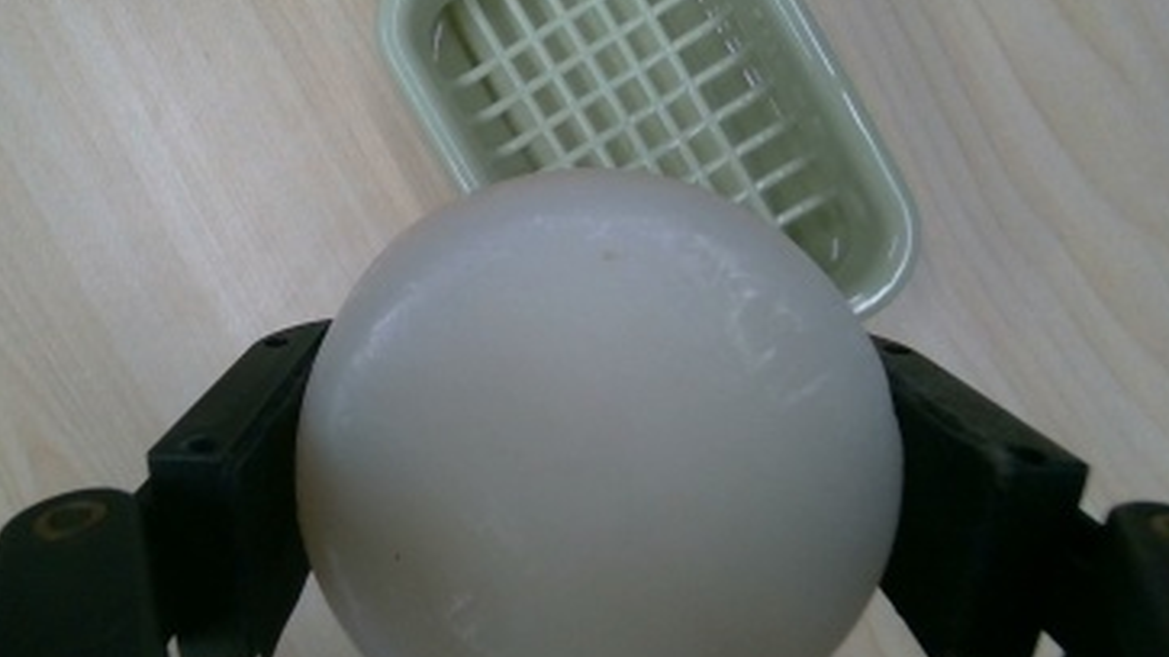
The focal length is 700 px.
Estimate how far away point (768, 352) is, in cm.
6.9
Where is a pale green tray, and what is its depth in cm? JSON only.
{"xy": [597, 46], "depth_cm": 16.5}
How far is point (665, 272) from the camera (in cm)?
6.9
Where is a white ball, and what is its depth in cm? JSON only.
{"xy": [603, 465], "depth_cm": 6.9}
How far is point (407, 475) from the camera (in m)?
0.071
